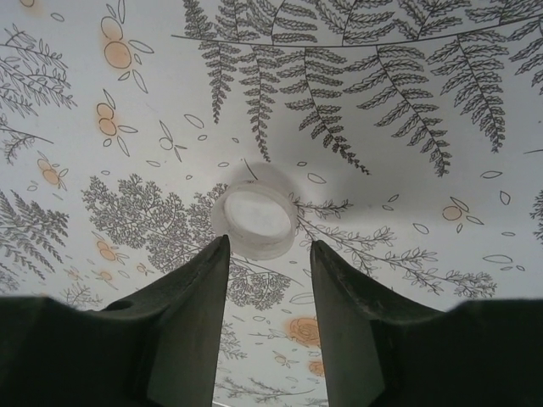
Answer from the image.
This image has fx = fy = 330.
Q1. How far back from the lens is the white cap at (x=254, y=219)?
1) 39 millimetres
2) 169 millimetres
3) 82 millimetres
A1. 2) 169 millimetres

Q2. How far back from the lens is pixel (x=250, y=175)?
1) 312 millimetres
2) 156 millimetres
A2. 2) 156 millimetres

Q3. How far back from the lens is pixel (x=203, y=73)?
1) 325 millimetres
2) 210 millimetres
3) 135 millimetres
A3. 3) 135 millimetres

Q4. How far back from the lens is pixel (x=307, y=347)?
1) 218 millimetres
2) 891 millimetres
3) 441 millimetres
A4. 1) 218 millimetres

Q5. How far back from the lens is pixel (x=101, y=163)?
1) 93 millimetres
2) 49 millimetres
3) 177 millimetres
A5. 3) 177 millimetres

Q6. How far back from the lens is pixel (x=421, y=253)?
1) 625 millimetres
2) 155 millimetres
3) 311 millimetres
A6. 2) 155 millimetres

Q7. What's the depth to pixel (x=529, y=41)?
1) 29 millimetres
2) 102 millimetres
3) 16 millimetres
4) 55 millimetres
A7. 2) 102 millimetres

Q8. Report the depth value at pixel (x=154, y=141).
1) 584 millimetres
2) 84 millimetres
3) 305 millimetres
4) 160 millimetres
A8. 4) 160 millimetres

